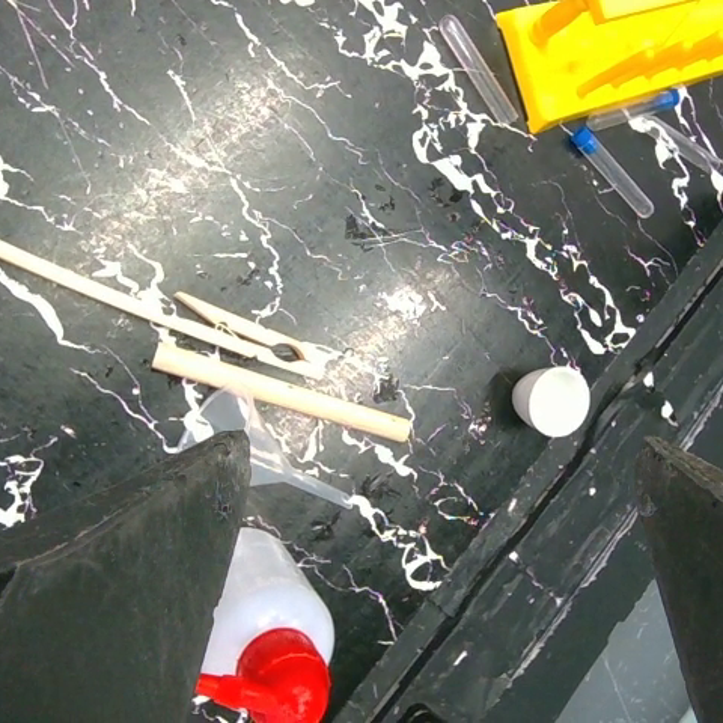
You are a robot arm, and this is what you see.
Judging sizes from this photo as if everything were the same distance away, would you overestimate or underestimate the size of the white cup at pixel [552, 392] relative to the bottle at pixel [262, 671]?
underestimate
If you ran a tape measure from the lens to each object, which of the bottle at pixel [262, 671] or the white cup would give the smaller reading?
the bottle
If a gripper meant to grasp the leftmost of the bottle at pixel [262, 671] or the white cup in the image slipped onto the other one, which did it end up grasping?
the white cup
If you scatter-plot the objects' pixel coordinates on matplotlib's default y-up axes without inverting them, which of the white cup or the bottle at pixel [262, 671] is plotted lower?
the white cup
An arm moving in from the image's left side grabs the first object it reaches horizontally. Which is it, the white cup or the bottle at pixel [262, 671]?
the bottle
